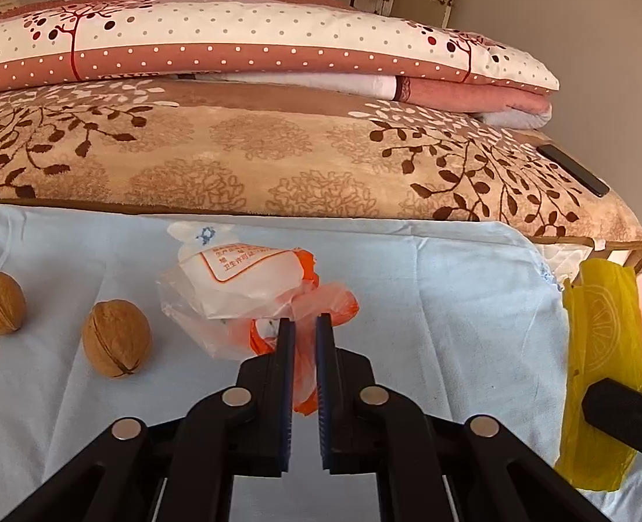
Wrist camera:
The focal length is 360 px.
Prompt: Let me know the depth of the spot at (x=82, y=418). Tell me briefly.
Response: Maybe 0.126 m.

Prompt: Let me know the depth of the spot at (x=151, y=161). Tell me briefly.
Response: Maybe 0.290 m.

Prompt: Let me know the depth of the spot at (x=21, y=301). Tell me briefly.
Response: Maybe 0.144 m.

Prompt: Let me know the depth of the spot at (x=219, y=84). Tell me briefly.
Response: Maybe 0.444 m.

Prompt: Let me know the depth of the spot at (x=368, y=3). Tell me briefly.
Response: Maybe 2.747 m.

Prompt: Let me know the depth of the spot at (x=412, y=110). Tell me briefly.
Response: Maybe 0.515 m.

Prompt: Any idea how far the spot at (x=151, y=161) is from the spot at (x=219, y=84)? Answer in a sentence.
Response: It comes to 0.222 m.

